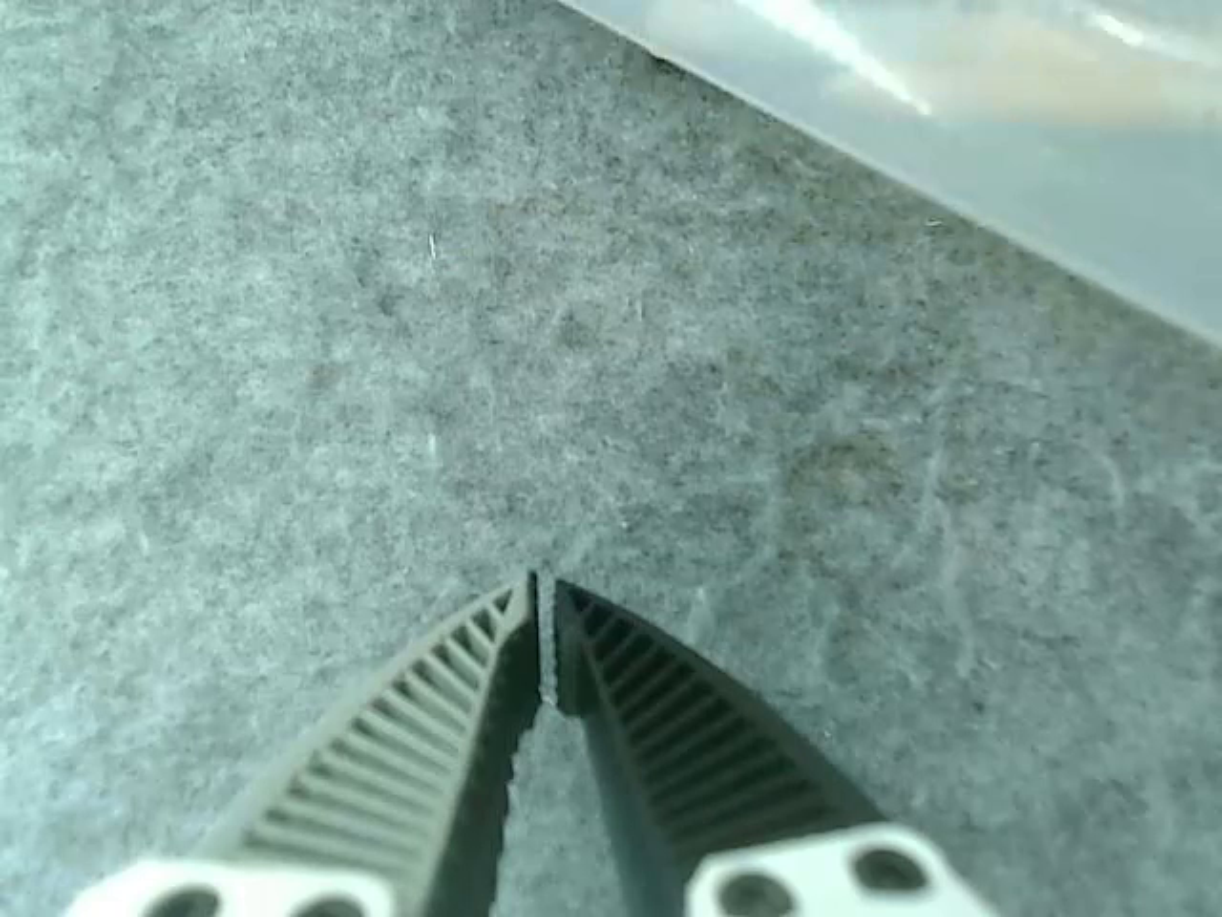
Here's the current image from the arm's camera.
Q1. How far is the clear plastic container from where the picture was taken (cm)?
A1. 18.3 cm

